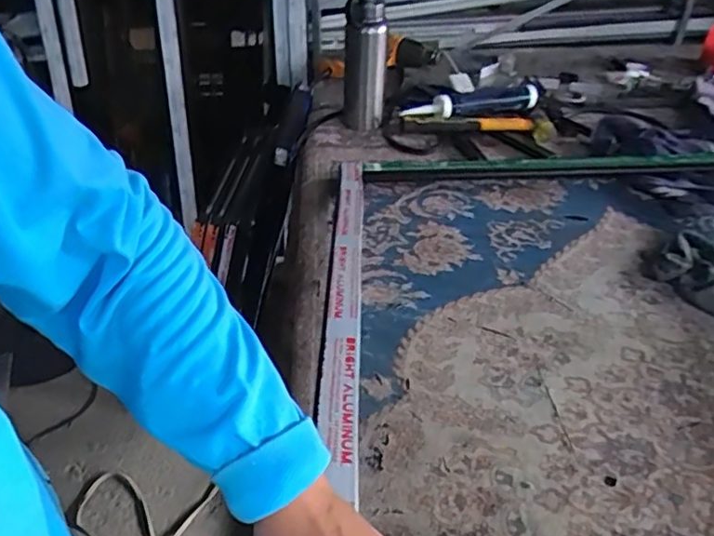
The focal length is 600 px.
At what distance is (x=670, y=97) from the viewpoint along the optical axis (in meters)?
1.533

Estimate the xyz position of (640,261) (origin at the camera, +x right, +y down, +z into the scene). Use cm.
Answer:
(42.4, -0.6, 95.8)

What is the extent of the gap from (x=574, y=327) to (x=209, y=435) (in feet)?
1.965

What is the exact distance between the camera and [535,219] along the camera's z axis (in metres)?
1.055

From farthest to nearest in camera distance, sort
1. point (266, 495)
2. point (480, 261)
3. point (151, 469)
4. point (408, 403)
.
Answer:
1. point (151, 469)
2. point (480, 261)
3. point (408, 403)
4. point (266, 495)

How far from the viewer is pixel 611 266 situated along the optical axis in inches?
37.52

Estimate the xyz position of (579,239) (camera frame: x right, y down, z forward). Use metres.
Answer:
(0.351, -0.042, 1.005)

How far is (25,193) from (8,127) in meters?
0.032

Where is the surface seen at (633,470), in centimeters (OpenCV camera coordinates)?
(28.6, 21.2, 64.3)

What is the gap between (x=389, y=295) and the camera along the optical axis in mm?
865

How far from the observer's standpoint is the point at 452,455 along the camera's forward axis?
2.109ft

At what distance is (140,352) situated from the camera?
373 mm

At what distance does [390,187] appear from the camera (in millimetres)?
1123

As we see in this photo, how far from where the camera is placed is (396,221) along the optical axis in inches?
40.53

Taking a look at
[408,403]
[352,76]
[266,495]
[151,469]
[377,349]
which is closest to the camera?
[266,495]

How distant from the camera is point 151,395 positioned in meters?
0.379

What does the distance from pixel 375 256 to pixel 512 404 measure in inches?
12.99

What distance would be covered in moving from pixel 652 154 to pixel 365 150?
527mm

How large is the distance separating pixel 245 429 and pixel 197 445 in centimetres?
3.6

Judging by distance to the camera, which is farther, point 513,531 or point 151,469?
point 151,469

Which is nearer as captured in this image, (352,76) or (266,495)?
(266,495)

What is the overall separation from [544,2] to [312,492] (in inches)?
91.18

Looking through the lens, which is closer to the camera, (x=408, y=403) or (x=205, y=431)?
(x=205, y=431)
